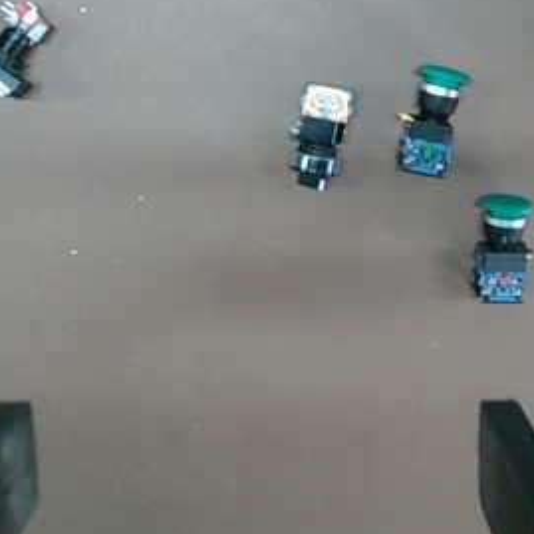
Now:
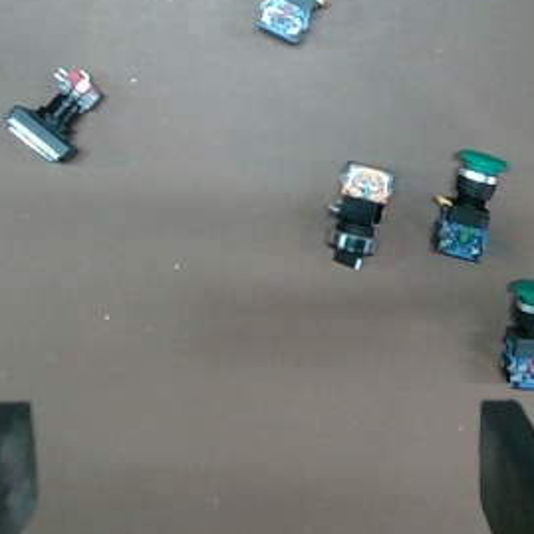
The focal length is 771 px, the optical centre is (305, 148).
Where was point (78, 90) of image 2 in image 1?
[26, 22]
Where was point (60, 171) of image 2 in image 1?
[14, 107]
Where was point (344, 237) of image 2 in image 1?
[306, 158]
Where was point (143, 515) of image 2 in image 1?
[125, 443]
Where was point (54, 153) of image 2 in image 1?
[6, 89]
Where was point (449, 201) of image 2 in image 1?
[411, 117]
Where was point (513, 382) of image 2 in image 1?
[483, 296]
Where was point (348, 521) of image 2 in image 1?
[327, 439]
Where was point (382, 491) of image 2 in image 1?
[358, 409]
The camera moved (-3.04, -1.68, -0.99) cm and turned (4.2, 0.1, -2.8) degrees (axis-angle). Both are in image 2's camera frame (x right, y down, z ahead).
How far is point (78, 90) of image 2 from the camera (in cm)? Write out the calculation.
Match in image 1: (26, 22)
Lens distortion: small
Without the rotation = (26, 22) rotated by (-4.2, -0.1, 2.8) degrees = (32, 66)
Shift in x = 32 - 78 = -46 px
Pixels from centre = 32 - 305 = -273 px
Depth = (focal length · move right - pixels from centre · move ahead) / shift = (771 · (-3.04) - (-273) · (-0.99)) / (-46) = (-2343.84 - 270.27) / (-46) = -2614.11 / (-46) = 56.8 cm
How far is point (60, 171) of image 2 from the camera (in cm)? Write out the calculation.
Match in image 1: (14, 107)
Lens distortion: small
Without the rotation = (14, 107) rotated by (-4.2, -0.1, 2.8) degrees = (14, 149)
Shift in x = 14 - 60 = -46 px
Pixels from centre = 14 - 305 = -291 px
Depth = (focal length · move right - pixels from centre · move ahead) / shift = (771 · (-3.04) - (-291) · (-0.99)) / (-46) = (-2343.84 - 288.09) / (-46) = -2631.93 / (-46) = 57.2 cm
